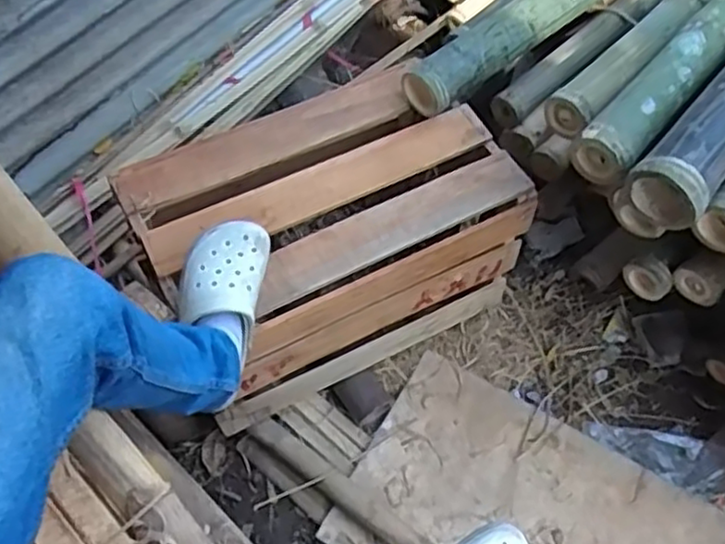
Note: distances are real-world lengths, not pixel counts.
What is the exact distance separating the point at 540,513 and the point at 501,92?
751 mm

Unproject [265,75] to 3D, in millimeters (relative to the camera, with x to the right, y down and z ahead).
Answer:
(-210, -427, 1539)

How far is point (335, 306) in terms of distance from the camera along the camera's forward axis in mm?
1066

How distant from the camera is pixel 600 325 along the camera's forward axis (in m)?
1.40

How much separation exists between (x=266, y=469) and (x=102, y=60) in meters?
0.88

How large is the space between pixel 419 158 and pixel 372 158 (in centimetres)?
7.6

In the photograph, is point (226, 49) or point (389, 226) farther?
point (226, 49)

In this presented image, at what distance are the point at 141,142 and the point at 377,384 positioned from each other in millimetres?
714

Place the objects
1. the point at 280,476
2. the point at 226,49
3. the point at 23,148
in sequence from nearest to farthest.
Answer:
1. the point at 280,476
2. the point at 23,148
3. the point at 226,49

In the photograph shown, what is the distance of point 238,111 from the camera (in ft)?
5.00

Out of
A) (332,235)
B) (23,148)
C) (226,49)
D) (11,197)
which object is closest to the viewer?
(11,197)

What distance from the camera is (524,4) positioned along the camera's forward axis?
3.914ft

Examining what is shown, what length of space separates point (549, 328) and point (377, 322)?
0.40 metres

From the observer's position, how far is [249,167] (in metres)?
1.15

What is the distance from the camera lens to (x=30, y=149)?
4.671 ft

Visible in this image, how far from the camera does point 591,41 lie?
1311 millimetres

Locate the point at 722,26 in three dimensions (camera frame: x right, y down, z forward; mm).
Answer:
(504, -343, 987)

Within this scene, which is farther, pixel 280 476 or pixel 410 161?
pixel 280 476

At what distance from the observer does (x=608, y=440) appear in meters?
1.30

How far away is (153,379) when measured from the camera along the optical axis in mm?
649

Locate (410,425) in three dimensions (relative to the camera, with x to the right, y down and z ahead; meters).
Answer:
(0.088, 0.283, 1.307)

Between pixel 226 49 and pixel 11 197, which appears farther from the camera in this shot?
pixel 226 49

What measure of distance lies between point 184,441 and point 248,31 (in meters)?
0.90
